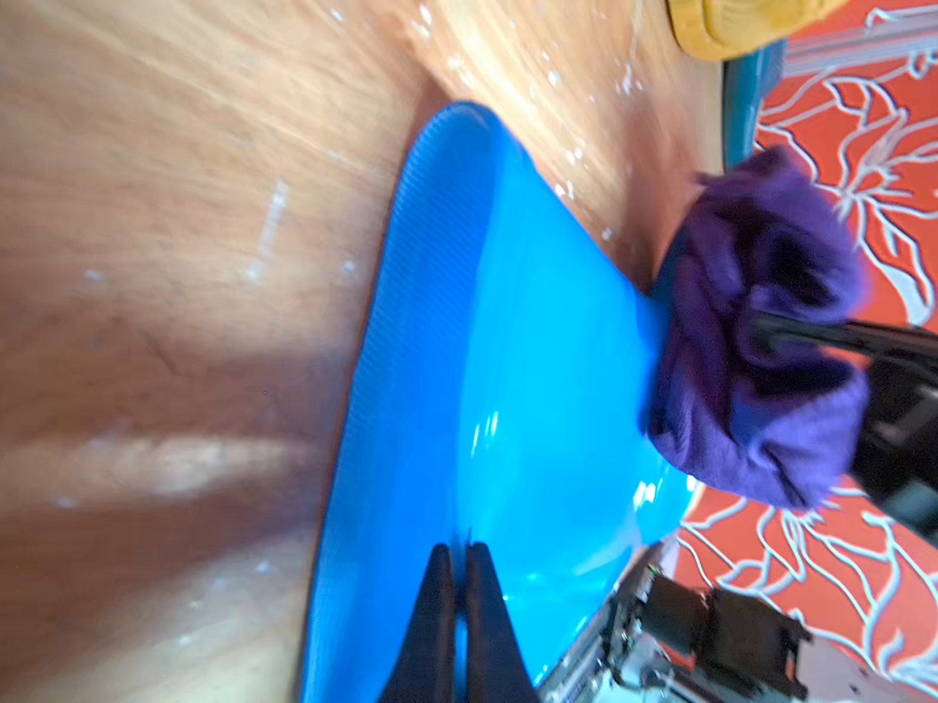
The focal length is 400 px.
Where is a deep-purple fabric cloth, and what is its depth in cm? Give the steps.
Location: (754, 411)
Opposite edges: (745, 496), (793, 167)
Apparent size = sqrt((793 - 745)^2 + (496 - 167)^2) = 332 px
Physical size: about 15.8 cm
Depth = focal length * physical size / apparent size = 400 * 15.8 / 332 = 19.0 cm
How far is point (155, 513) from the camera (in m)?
0.077
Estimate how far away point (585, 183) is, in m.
0.195
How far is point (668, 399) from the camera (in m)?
0.228
